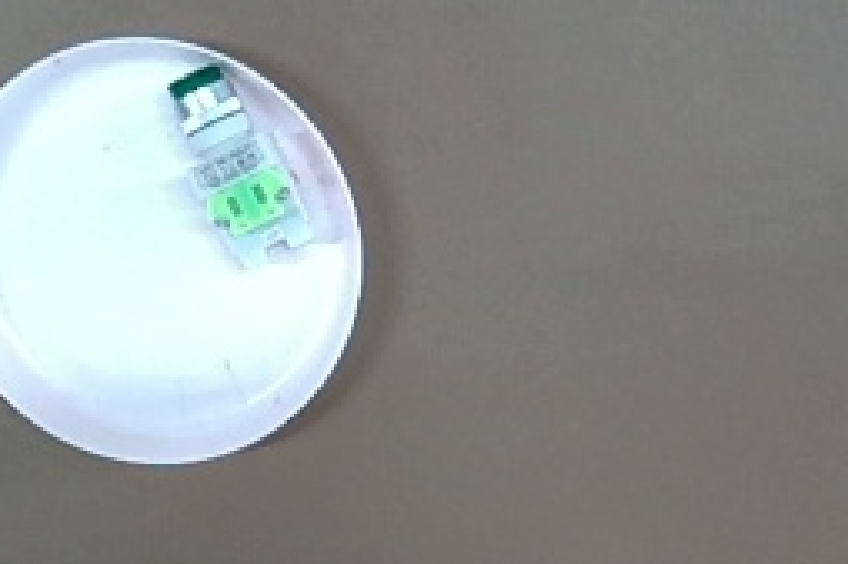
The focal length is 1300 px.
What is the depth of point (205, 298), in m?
0.58
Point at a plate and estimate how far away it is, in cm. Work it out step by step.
Position in the image: (108, 308)
Edges: (150, 38), (150, 462)
Apparent size = 462 - 38 = 424 px
Physical size: about 18.5 cm
Distance from the camera = focal length * physical size / apparent size = 1300 * 18.5 / 424 = 56.7 cm
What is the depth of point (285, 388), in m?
0.58
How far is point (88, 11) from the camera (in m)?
0.55
